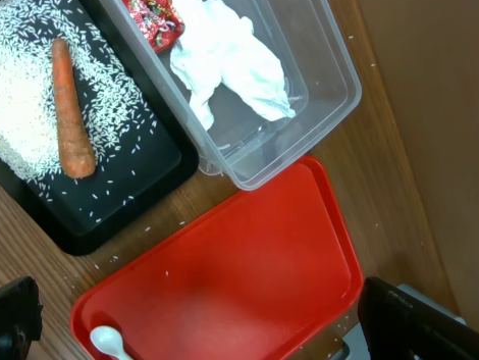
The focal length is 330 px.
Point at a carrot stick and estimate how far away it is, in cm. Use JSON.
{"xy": [76, 159], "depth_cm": 34.3}
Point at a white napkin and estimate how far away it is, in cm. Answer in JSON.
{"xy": [219, 54], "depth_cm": 37.4}
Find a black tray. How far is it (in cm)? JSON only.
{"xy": [165, 162], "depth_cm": 41.5}
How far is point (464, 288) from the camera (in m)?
0.643
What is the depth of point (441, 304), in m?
0.677
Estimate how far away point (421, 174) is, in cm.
56.1
